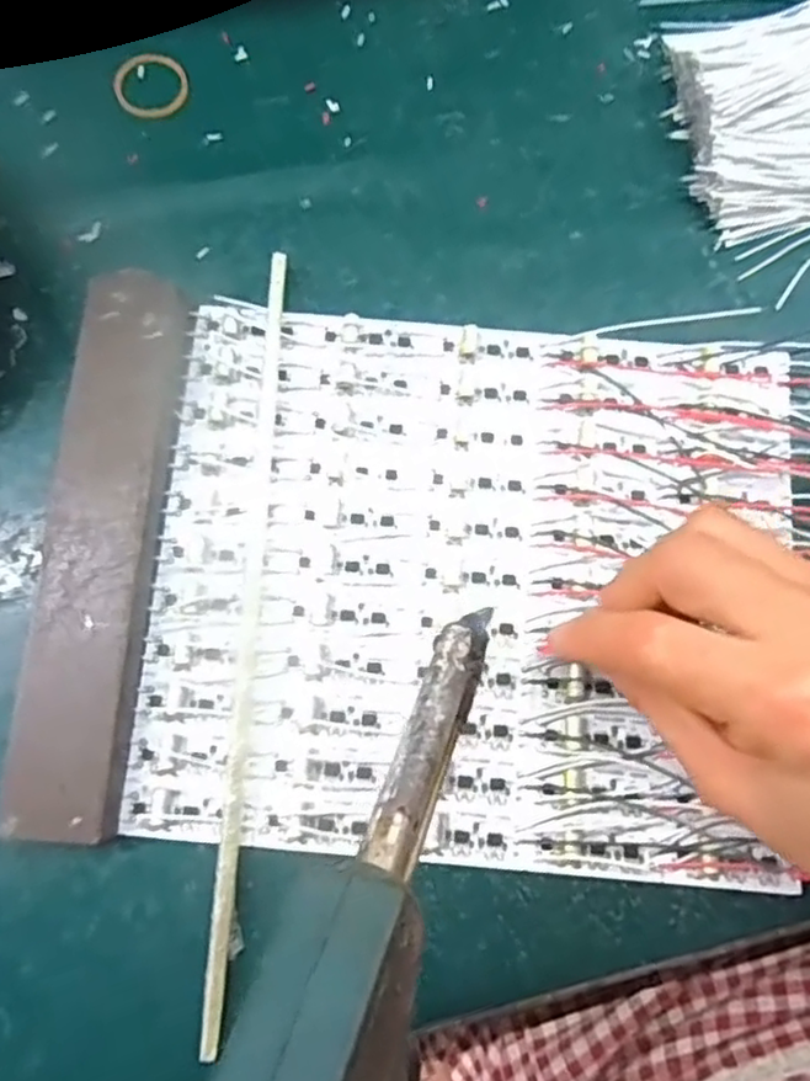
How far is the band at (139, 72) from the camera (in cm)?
32.9
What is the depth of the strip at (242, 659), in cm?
27.8
